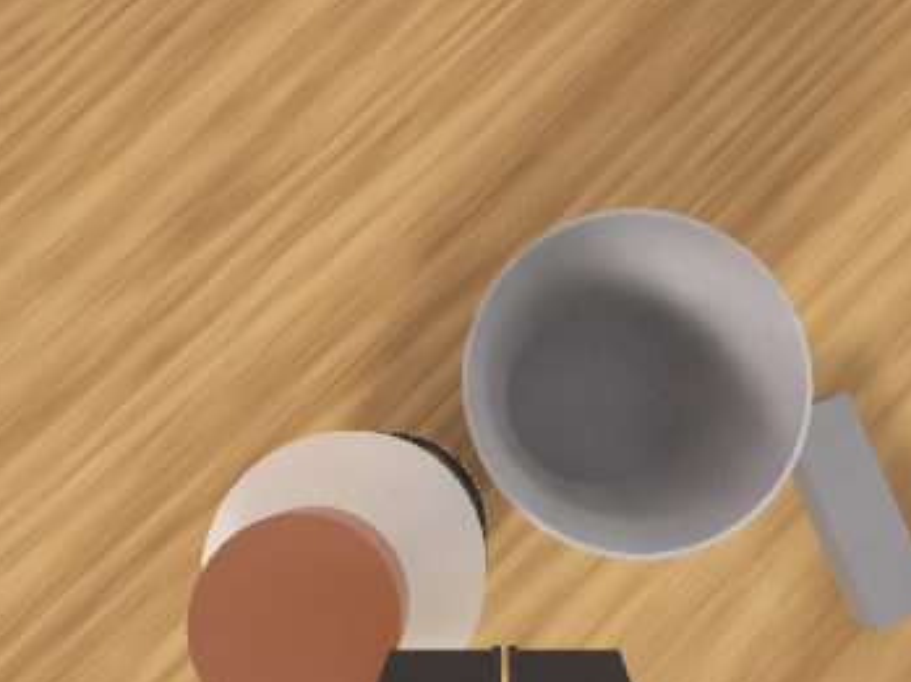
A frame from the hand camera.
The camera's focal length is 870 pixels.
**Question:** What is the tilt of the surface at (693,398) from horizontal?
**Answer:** roughly 83°

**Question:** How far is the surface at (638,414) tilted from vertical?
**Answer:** roughly 90°

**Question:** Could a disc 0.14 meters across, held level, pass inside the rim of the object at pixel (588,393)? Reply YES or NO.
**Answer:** NO

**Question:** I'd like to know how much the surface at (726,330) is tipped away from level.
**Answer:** roughly 83°

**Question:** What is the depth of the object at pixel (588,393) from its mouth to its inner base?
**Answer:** roughly 0.08 meters

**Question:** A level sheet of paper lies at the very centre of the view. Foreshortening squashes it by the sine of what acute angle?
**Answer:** roughly 83°

